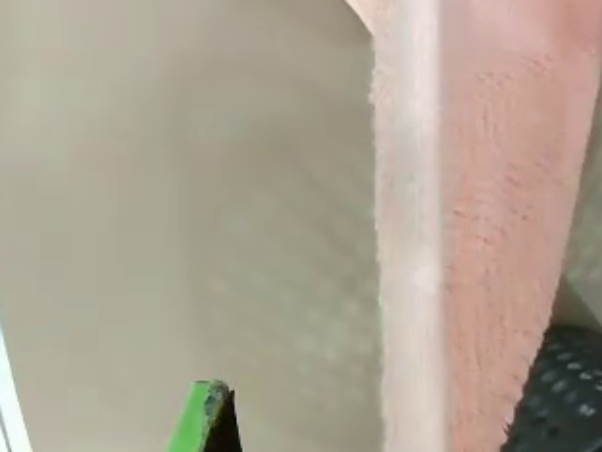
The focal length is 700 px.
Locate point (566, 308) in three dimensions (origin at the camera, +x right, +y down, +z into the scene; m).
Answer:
(0.215, 0.069, 0.534)

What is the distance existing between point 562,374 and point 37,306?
0.391 meters

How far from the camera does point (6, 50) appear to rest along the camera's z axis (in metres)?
0.471

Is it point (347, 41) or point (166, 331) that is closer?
point (347, 41)

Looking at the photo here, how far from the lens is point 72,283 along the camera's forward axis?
513mm

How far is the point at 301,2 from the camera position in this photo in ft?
1.552

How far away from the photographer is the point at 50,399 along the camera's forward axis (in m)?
0.534

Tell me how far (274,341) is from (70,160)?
0.204m

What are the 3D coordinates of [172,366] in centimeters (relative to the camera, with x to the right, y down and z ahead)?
(-10.2, 10.9, 53.1)

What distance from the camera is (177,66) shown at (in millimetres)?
480

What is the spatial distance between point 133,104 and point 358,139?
0.164 metres

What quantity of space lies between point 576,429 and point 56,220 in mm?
384

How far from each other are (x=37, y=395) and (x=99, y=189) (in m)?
0.181

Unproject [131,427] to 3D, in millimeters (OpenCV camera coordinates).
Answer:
(-141, 163, 542)

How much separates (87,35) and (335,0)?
0.589 feet

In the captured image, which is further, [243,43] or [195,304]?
[195,304]

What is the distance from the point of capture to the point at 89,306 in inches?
20.37

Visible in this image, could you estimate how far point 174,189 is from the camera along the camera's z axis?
500 millimetres

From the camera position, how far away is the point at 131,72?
479mm

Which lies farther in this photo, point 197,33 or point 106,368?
point 106,368

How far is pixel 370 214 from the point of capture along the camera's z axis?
50.9 cm
